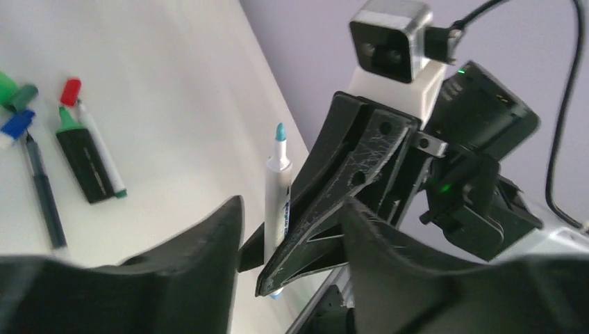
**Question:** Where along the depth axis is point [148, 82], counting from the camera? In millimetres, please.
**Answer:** Depth: 393 mm.

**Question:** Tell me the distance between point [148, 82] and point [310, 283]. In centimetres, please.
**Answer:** 40.2 cm

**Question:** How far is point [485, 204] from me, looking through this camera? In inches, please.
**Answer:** Looks like 9.3 in.

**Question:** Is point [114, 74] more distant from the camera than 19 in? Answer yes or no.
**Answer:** No.

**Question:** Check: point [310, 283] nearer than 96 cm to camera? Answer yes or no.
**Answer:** Yes.

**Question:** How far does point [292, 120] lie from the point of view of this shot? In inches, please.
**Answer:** It's 27.7 in away.

